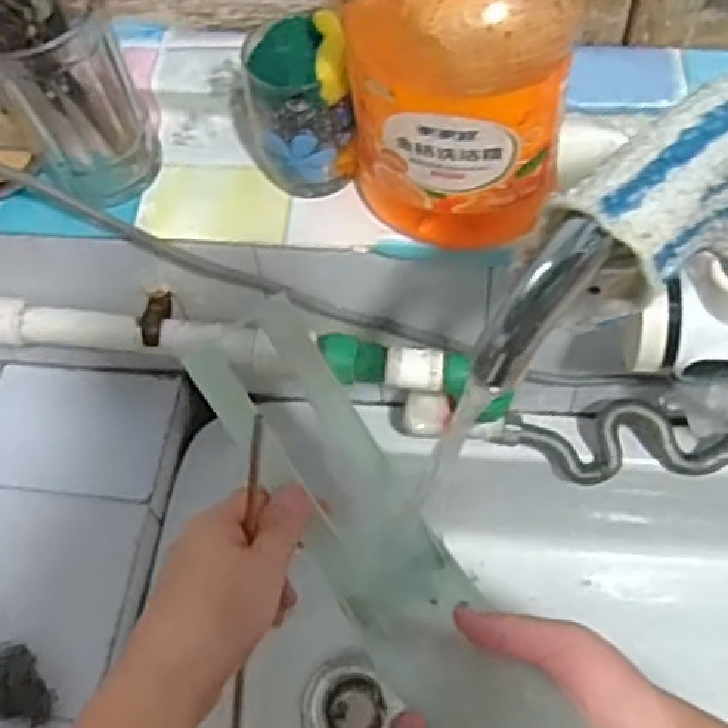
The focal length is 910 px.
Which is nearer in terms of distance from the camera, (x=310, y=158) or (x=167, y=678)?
(x=167, y=678)

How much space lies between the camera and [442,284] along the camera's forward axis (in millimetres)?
602

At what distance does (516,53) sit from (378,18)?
6.6 centimetres

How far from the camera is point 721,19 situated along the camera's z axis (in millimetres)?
551

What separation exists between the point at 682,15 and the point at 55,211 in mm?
421

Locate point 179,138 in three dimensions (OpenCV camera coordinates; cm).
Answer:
(-12.6, -15.5, 61.1)

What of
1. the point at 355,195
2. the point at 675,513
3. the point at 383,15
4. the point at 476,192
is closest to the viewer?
the point at 383,15

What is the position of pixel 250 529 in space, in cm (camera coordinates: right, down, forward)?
(-5.3, 7.7, 43.6)

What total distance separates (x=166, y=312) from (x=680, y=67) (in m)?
0.380

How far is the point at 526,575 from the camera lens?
0.852m

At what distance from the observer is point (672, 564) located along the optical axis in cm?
83.3

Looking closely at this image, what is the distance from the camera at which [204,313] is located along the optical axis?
63.7cm

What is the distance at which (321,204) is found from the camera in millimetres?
578

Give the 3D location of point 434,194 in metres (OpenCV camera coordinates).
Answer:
(0.041, -0.097, 0.513)

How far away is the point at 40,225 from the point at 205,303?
121 millimetres

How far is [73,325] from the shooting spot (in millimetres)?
623

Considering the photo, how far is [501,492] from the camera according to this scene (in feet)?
2.807

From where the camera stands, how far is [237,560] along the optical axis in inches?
16.24

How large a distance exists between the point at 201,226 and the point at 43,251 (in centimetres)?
13.1

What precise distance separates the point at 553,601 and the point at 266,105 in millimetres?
546

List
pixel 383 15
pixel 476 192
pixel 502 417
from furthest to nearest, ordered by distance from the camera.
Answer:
pixel 502 417, pixel 476 192, pixel 383 15

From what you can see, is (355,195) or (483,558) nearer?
(355,195)

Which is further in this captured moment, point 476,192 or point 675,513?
point 675,513
